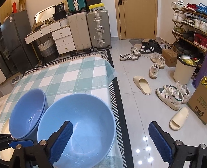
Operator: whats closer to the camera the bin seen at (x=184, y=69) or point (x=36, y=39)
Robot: bin seen at (x=184, y=69)
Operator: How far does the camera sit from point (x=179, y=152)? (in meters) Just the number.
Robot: 0.044
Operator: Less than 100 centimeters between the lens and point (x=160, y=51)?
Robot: No
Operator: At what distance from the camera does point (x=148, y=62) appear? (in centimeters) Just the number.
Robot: 125.5
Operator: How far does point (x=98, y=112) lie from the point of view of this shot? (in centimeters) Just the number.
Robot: 21.3
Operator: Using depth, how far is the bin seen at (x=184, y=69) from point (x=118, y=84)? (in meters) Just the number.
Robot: 0.734
